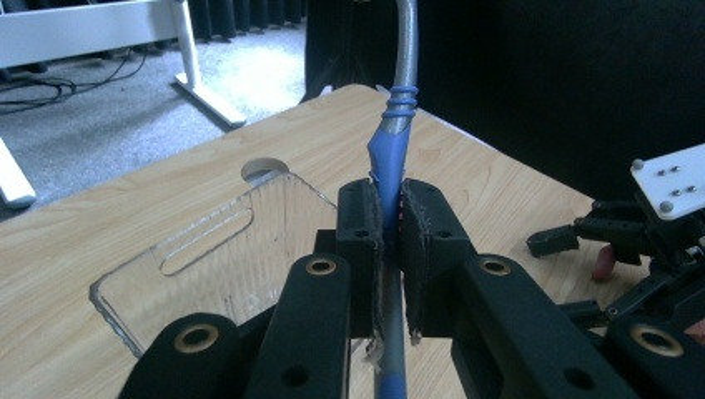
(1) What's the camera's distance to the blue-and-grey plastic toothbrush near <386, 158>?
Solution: About 10.4 cm.
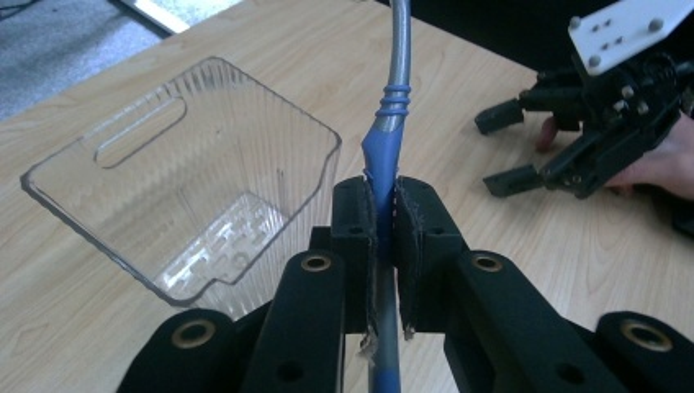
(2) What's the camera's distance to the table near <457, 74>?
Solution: About 40.1 cm.
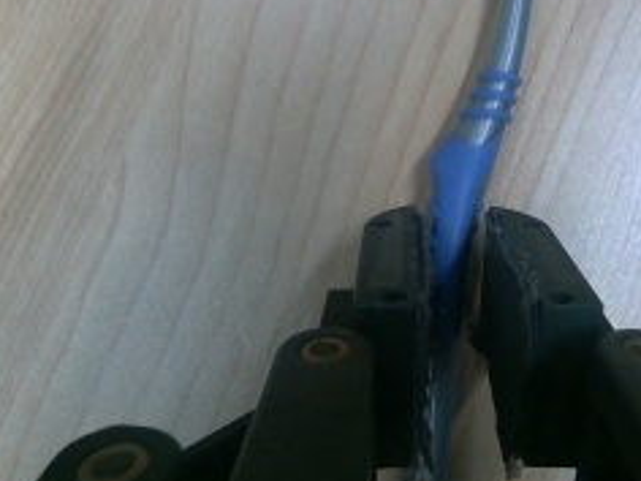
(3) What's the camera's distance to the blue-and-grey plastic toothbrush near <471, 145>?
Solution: About 9.8 cm.
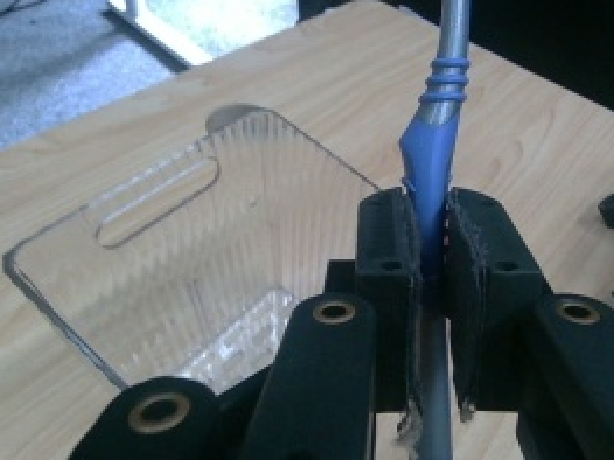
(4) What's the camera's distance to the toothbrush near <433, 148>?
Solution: About 10.1 cm.
